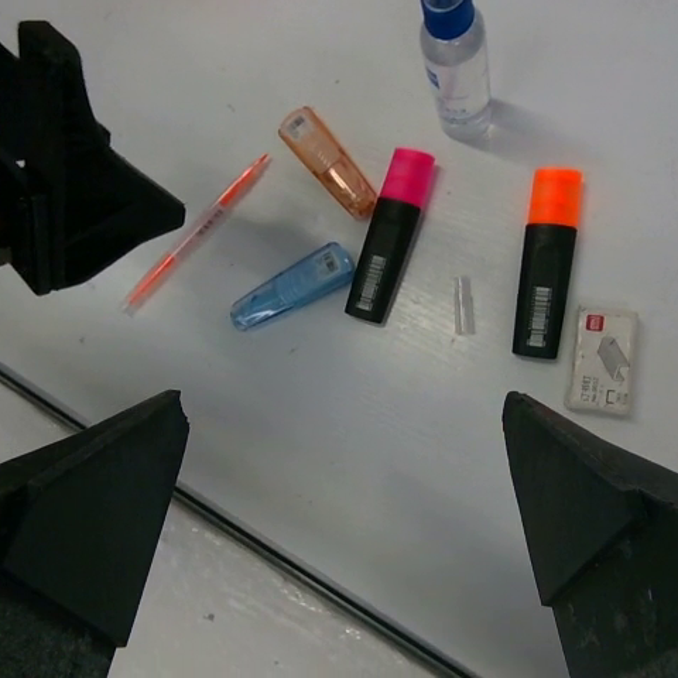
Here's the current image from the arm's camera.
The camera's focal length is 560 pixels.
which of the short translucent orange pen and the white eraser does the camera see from farther away -> the short translucent orange pen
The white eraser width? -> 0.029 m
what length is the white eraser -> 0.053 m
